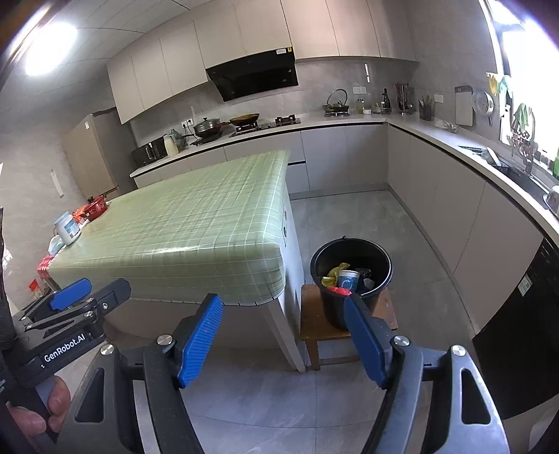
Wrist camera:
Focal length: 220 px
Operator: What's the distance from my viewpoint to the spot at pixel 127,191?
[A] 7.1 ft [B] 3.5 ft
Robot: A
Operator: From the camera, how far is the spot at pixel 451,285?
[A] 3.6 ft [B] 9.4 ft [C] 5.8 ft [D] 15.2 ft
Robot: A
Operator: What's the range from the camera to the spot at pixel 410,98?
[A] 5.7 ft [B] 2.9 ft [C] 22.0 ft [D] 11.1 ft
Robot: A
